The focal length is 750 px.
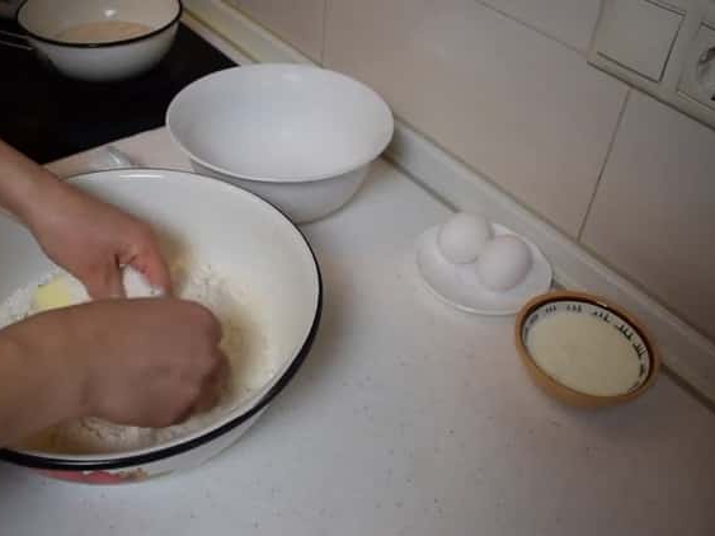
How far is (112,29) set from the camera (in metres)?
1.06

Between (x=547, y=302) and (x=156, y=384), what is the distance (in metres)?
0.37

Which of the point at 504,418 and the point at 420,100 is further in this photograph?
the point at 420,100

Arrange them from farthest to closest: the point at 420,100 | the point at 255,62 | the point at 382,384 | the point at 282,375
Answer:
the point at 255,62
the point at 420,100
the point at 382,384
the point at 282,375

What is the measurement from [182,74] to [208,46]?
0.30ft

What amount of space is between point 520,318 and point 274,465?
0.25 meters

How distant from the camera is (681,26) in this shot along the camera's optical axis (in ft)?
1.93

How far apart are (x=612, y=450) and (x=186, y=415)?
0.36 meters

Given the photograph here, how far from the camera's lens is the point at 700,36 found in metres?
0.58

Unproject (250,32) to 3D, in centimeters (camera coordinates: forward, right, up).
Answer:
(109, -16, 34)

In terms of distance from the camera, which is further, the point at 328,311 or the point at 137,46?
the point at 137,46

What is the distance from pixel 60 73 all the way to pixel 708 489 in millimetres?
888

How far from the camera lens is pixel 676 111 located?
0.62 metres

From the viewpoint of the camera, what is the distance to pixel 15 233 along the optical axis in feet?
2.36

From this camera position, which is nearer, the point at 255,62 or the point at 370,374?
the point at 370,374

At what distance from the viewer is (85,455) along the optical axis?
51cm

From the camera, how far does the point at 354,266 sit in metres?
0.80

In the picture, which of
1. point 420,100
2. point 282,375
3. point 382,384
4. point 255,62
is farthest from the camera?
point 255,62

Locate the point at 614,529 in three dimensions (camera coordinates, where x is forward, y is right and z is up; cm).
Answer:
(59, 20, -20)

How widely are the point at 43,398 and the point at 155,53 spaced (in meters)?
0.64

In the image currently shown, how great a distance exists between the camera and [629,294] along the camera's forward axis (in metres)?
0.72

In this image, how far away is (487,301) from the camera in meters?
0.75

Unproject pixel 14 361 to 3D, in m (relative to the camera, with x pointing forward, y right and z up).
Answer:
(0.47, -0.22, -0.06)
